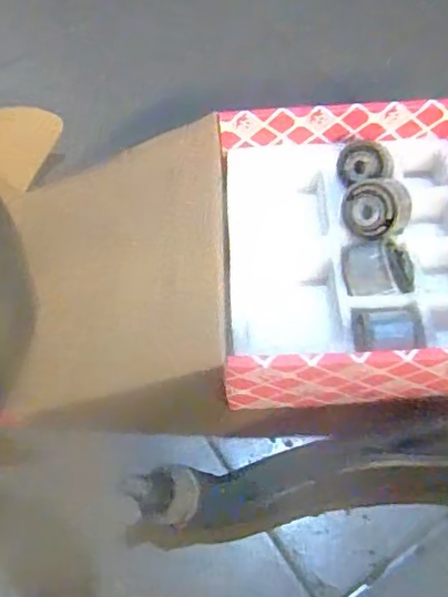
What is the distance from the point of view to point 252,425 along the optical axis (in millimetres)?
509

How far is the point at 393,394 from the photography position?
1.589 ft

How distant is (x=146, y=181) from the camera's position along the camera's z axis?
1.848 ft

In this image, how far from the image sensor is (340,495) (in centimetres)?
47.3

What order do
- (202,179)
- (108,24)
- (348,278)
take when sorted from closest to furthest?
(348,278), (202,179), (108,24)

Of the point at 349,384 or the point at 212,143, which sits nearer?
the point at 349,384

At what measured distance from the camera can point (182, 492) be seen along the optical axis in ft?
1.476

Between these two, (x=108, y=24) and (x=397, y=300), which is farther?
(x=108, y=24)

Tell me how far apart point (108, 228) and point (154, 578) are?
0.295 metres

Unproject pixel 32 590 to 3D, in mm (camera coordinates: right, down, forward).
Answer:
(-134, 204, 446)

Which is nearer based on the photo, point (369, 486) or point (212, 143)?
point (369, 486)

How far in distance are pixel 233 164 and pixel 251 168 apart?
0.017 meters

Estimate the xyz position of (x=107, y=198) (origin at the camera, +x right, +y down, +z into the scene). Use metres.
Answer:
(-0.106, -0.091, 0.575)

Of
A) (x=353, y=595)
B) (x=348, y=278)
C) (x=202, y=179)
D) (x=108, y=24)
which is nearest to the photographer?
(x=353, y=595)

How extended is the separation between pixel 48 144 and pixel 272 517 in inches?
16.19

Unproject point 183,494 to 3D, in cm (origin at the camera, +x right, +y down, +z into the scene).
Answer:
(-2.9, 13.9, 44.9)

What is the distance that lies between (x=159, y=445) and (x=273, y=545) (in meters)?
0.116

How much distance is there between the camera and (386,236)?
1.668 ft

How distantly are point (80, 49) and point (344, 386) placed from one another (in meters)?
0.444

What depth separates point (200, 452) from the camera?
1.644ft

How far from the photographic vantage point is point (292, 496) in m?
0.472

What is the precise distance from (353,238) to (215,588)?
0.289m

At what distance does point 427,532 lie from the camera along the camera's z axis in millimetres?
464
